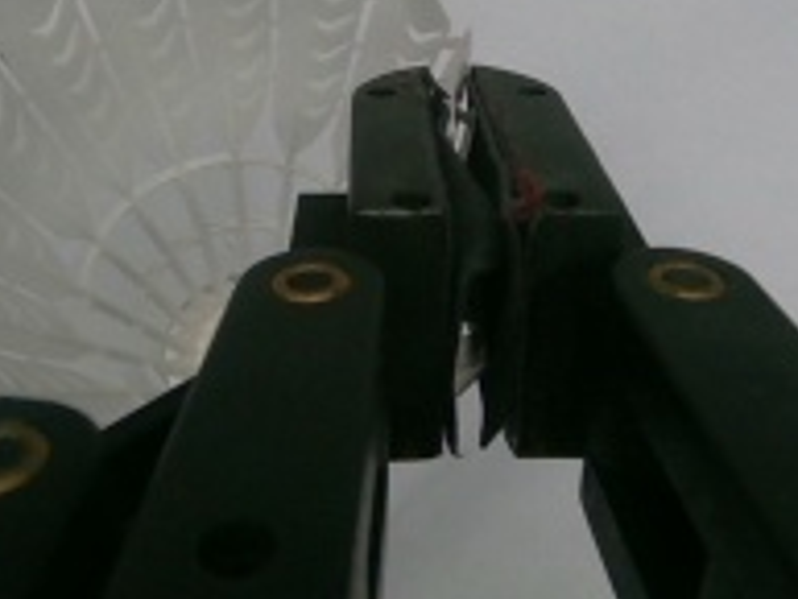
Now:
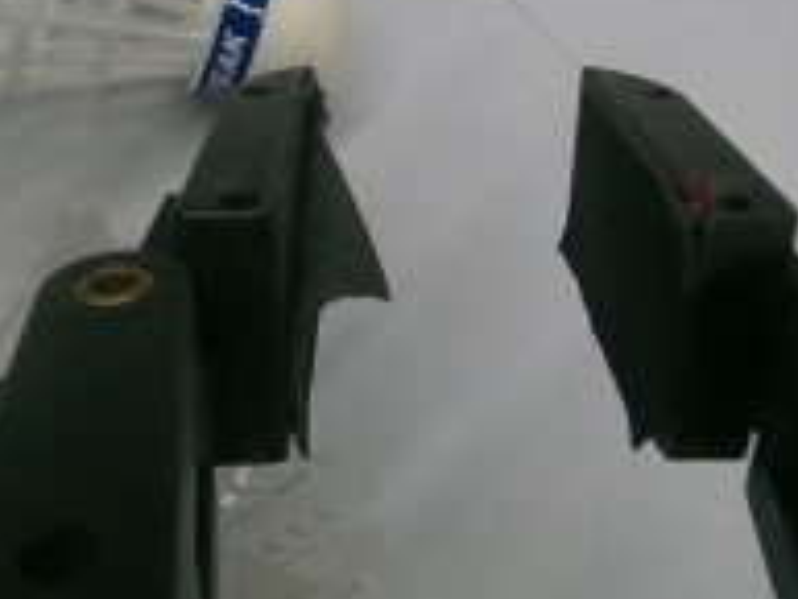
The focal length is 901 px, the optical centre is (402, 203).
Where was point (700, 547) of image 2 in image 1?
out of view
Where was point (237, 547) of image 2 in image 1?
hidden
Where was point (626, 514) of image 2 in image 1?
out of view
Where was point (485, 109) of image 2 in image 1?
out of view
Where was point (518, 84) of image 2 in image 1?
out of view
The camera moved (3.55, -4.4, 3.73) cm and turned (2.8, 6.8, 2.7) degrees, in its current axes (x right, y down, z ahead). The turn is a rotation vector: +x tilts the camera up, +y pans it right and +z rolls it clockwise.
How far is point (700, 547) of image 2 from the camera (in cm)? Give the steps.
In image 1: out of view, so can't triangulate
Depth by eye ≈ 14.3 cm
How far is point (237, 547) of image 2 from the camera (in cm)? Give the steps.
In image 1: hidden, so can't triangulate
Depth by eye ≈ 13.1 cm
